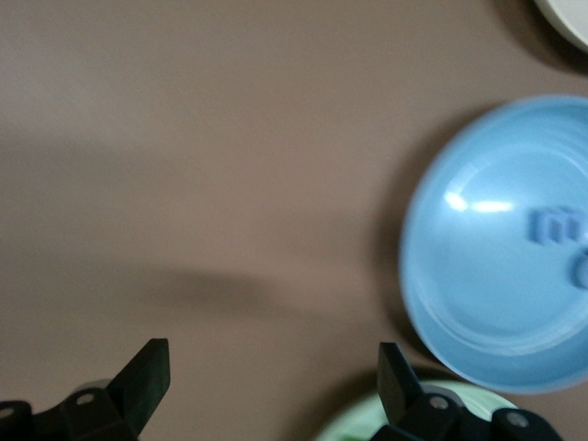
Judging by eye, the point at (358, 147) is 9 inches from the camera.
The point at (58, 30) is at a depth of 8 inches.
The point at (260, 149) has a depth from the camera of 9 inches.
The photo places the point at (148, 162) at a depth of 9 inches.
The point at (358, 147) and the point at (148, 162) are 5 inches apart.
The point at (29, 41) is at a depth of 8 inches.
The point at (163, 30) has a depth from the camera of 8 inches.
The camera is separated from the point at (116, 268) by 9 inches.
